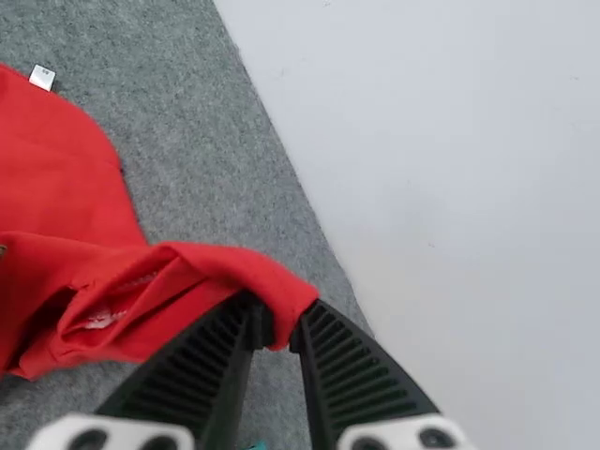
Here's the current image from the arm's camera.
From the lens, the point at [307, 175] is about 20.3 inches away.
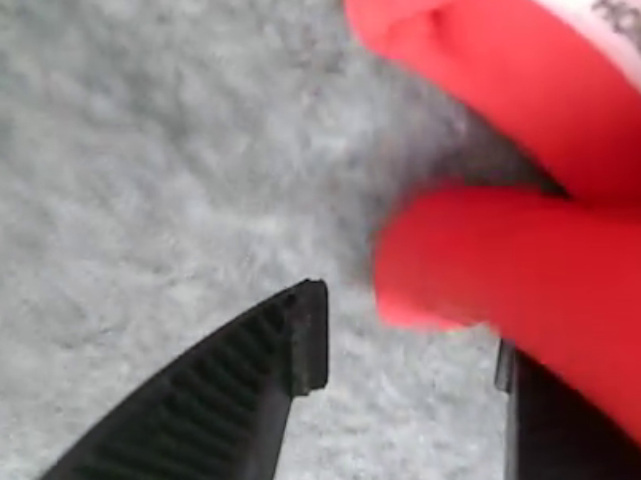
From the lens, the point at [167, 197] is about 5.0 inches away.
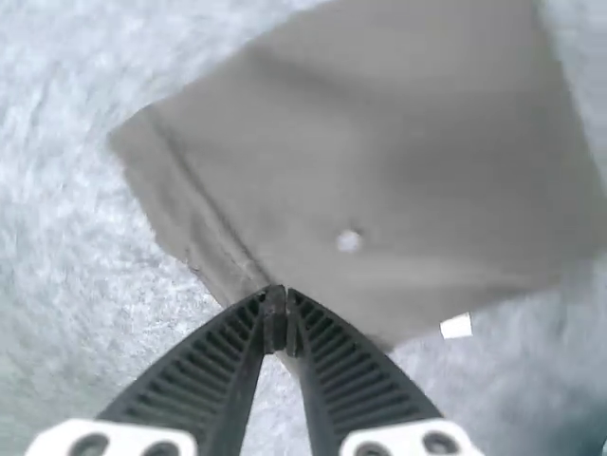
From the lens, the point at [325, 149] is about 7.7 inches away.
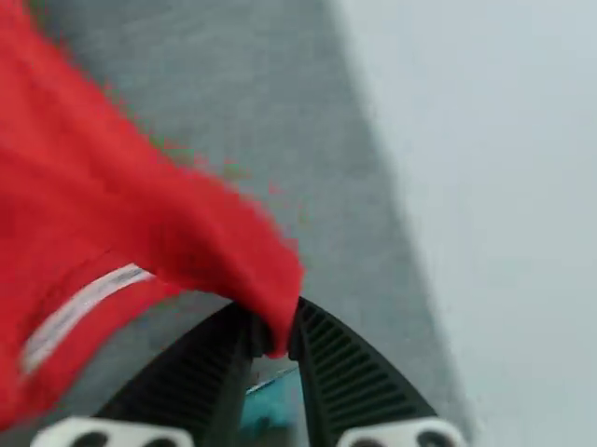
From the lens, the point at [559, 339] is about 16.4 inches away.
